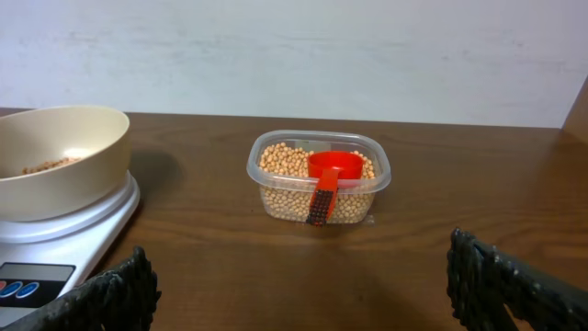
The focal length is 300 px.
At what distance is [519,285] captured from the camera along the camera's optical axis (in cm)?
6.7

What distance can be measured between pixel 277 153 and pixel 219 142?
0.589ft

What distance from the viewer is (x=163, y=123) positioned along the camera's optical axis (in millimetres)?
576

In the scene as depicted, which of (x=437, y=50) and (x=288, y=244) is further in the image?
(x=437, y=50)

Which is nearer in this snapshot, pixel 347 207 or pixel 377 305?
pixel 377 305

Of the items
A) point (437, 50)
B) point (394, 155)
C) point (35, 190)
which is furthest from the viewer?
point (437, 50)

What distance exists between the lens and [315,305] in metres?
0.263

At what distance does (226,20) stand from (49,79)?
377 mm

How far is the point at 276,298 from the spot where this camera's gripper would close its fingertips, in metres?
0.194

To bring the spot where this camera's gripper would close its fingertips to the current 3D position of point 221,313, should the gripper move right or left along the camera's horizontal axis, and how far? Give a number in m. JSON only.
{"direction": "left", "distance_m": 0.059}

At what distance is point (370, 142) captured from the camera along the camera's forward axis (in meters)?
0.381

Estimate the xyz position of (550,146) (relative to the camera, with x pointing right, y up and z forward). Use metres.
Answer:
(0.476, 0.032, 0.541)

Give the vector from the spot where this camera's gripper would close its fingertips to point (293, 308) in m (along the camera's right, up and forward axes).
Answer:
(0.002, -0.092, 0.165)

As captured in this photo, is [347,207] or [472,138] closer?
[347,207]

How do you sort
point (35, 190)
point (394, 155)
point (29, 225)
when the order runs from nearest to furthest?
point (35, 190) < point (29, 225) < point (394, 155)

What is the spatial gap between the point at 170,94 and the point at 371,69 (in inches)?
15.63

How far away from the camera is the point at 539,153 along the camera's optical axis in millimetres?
519

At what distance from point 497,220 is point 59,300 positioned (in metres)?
0.430

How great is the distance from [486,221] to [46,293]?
0.459m

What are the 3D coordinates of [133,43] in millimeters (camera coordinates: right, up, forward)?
(-290, 221, 545)

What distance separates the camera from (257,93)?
59.0cm

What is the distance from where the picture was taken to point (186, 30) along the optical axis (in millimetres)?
533

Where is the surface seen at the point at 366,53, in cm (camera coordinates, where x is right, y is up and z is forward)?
(13.9, 20.4, 55.1)

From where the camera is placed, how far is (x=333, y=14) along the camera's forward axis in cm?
51.9

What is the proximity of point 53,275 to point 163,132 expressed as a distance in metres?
0.328

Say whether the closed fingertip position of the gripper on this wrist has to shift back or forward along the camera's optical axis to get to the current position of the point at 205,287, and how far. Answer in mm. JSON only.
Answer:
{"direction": "forward", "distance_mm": 180}

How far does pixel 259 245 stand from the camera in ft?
1.054
